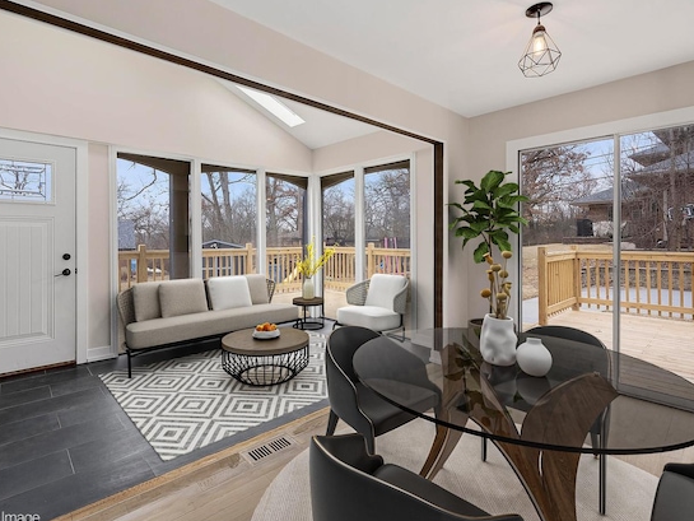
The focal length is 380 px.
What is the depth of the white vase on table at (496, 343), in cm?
176.5
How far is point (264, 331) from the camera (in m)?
3.381
